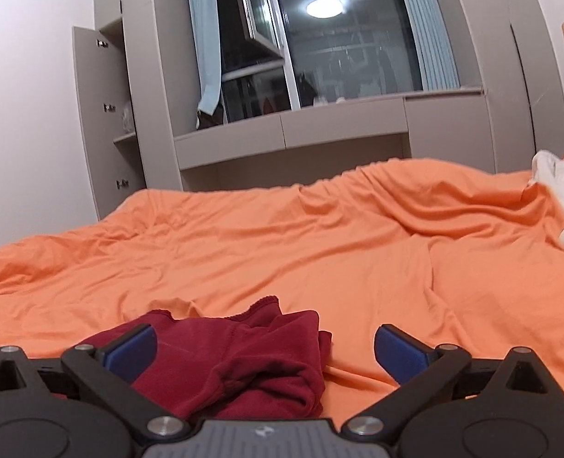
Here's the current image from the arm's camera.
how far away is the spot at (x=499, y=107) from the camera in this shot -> It's about 1.50 metres away.
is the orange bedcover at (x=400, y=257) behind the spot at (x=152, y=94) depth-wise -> no
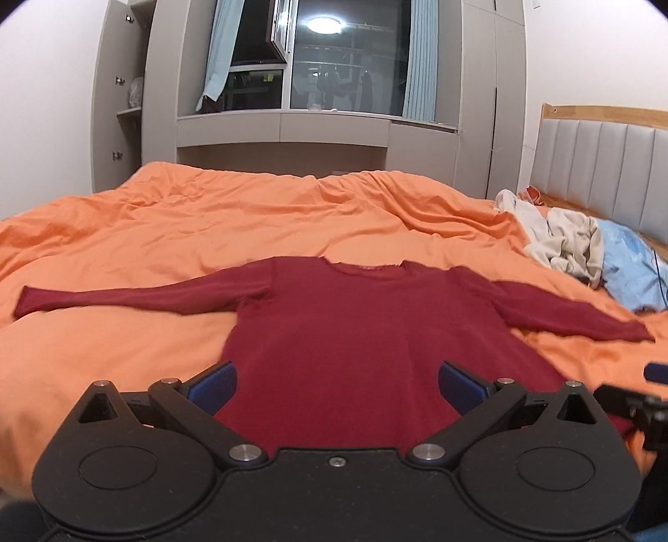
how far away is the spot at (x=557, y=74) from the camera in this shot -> It's about 1.29 metres away.
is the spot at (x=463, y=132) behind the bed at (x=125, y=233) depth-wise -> yes
